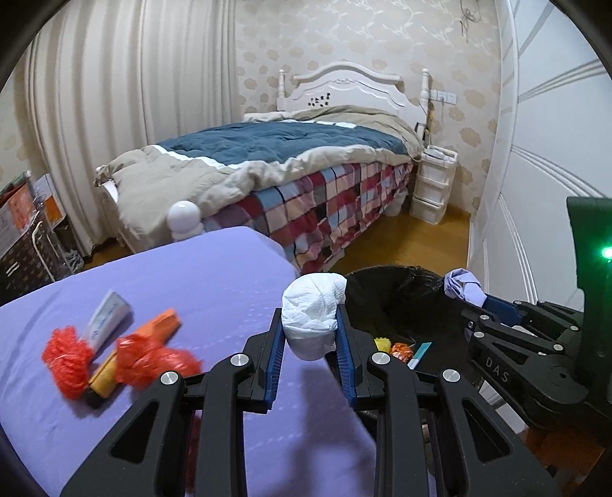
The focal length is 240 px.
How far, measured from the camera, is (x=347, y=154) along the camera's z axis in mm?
761

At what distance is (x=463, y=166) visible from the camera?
1.554 meters

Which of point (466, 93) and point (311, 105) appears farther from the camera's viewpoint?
point (311, 105)

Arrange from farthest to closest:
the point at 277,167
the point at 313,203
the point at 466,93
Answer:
the point at 466,93, the point at 313,203, the point at 277,167

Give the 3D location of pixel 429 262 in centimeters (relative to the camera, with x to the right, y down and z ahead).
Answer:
(72.8, 3.6, 128.5)

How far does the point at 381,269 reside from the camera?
388mm

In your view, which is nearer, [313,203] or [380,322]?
[380,322]

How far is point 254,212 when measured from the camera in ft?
1.673

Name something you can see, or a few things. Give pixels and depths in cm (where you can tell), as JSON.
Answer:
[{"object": "white crumpled tissue wad", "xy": [312, 312], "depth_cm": 10.9}, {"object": "bin", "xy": [402, 291], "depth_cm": 39.7}, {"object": "bed", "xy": [268, 153], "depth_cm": 56.4}, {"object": "white tube", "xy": [107, 317]}, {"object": "purple-covered table", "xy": [172, 275], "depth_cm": 26.2}, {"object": "orange packet", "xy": [161, 325], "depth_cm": 18.5}]

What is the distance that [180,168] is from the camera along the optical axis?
1.886 feet

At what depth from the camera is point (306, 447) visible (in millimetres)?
120

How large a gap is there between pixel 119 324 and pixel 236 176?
350mm

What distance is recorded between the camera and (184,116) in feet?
5.294

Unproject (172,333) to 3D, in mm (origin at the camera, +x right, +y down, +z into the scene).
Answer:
(-134, 76, 194)

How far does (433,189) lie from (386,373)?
1.809 metres

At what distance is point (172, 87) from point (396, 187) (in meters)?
1.991

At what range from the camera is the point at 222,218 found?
1.469 ft

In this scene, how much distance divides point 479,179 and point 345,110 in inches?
49.61
